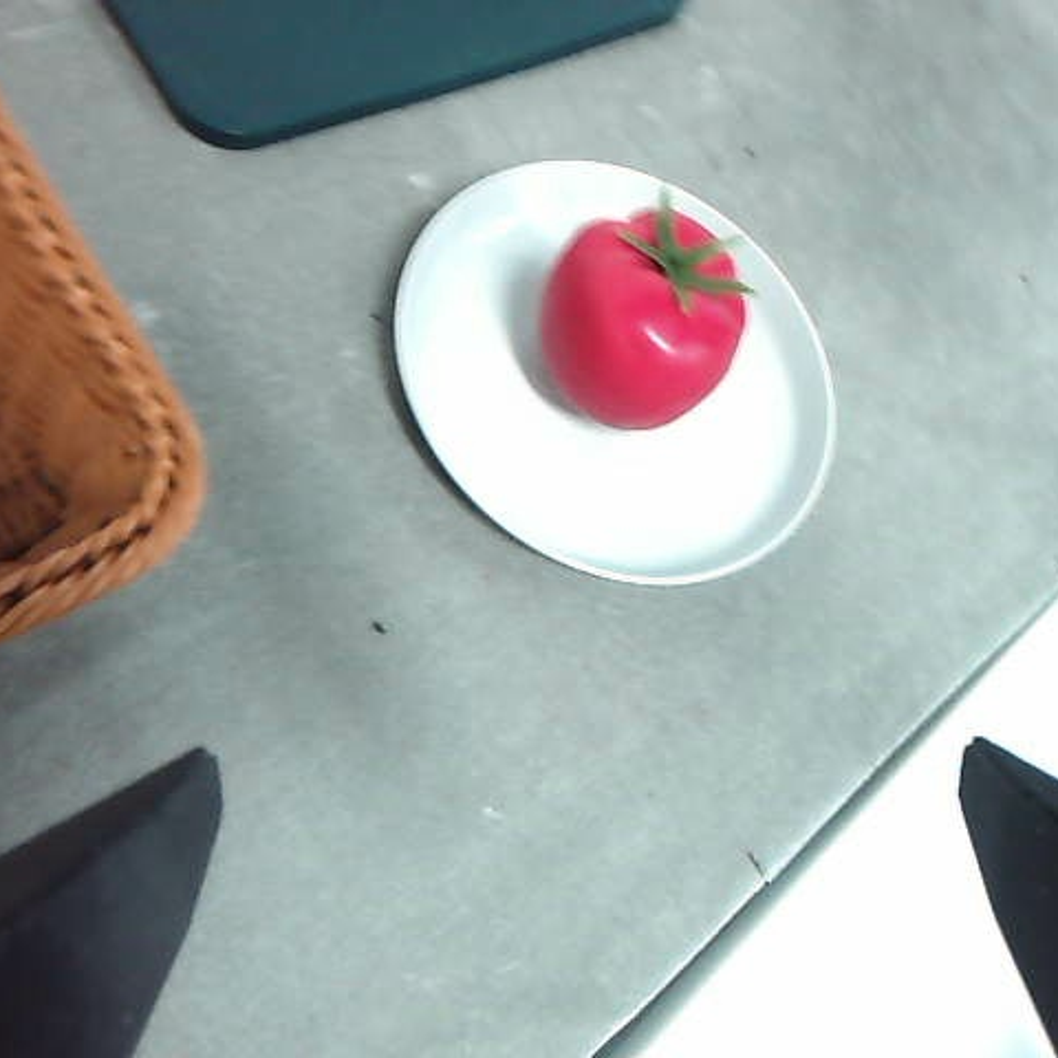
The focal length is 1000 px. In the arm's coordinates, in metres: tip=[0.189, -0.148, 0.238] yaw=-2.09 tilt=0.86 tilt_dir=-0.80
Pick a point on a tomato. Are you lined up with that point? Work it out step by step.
Tomato: at (644, 298)
Spot straight below the gripper: (377, 928)
Error right in the picture ≈ 0.065 m
Error up in the picture ≈ 0.201 m
Picture right, in the arm's axes = (cos(yaw), sin(yaw)) = (cos(-2.09), sin(-2.09)) = (-0.496, -0.868)
Picture up, in the arm's axes = (-sin(yaw), cos(yaw)) = (0.868, -0.496)
Move = error right × picture right + error up × picture up = 0.065 × (-0.496, -0.868) + 0.201 × (0.868, -0.496) = (0.142, -0.156) m
Goal = tip + move = (0.189, -0.148) + (0.142, -0.156) = (0.331, -0.304) m
Distance to move = √(0.142² + (-0.156)²) = 0.211 m
Lined up (within 0.02 m)? 0.211 ≥ 0.02, so no
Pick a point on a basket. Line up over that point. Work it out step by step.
Basket: at (36, 457)
Spot straight below the gripper: (377, 928)
Error right in the picture ≈ -0.120 m
Error up in the picture ≈ 0.131 m
Picture right, in the arm's axes = (cos(yaw), sin(yaw)) = (cos(-2.09), sin(-2.09)) = (-0.496, -0.868)
Picture up, in the arm's axes = (-sin(yaw), cos(yaw)) = (0.868, -0.496)
Move = error right × picture right + error up × picture up = -0.120 × (-0.496, -0.868) + 0.131 × (0.868, -0.496) = (0.173, 0.039) m
Goal = tip + move = (0.189, -0.148) + (0.173, 0.039) = (0.362, -0.109) m
Distance to move = √(0.173² + 0.039²) = 0.177 m
Already lined up (within 0.02 m)? 0.177 ≥ 0.02, so no
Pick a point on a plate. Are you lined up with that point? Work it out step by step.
Plate: at (688, 501)
Spot straight below the gripper: (377, 928)
Error right in the picture ≈ 0.109 m
Error up in the picture ≈ 0.162 m
Picture right, in the arm's axes = (cos(yaw), sin(yaw)) = (cos(-2.09), sin(-2.09)) = (-0.496, -0.868)
Picture up, in the arm's axes = (-sin(yaw), cos(yaw)) = (0.868, -0.496)
Move = error right × picture right + error up × picture up = 0.109 × (-0.496, -0.868) + 0.162 × (0.868, -0.496) = (0.087, -0.175) m
Goal = tip + move = (0.189, -0.148) + (0.087, -0.175) = (0.276, -0.323) m
Distance to move = √(0.087² + (-0.175)²) = 0.195 m
Lined up (within 0.02 m)? 0.195 ≥ 0.02, so no
